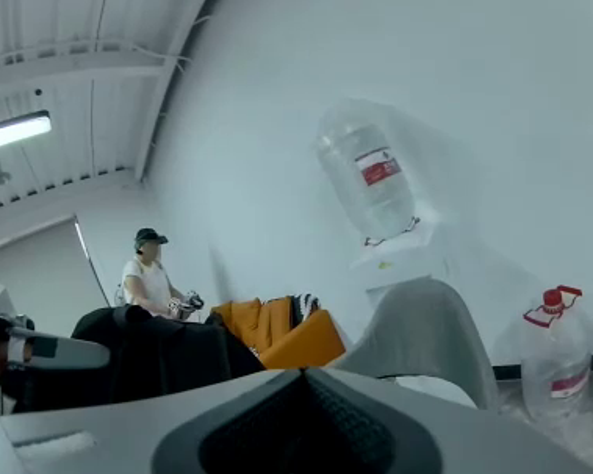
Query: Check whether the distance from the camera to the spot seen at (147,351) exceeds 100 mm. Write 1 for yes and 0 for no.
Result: 1
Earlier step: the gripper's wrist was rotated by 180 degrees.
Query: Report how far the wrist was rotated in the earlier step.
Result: The wrist was rotated by 180 degrees.
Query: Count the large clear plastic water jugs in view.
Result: There are two large clear water jugs.
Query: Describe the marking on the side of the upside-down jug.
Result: A red and white label
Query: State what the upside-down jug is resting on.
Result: The upside-down jug is resting on a white box-like dispenser.
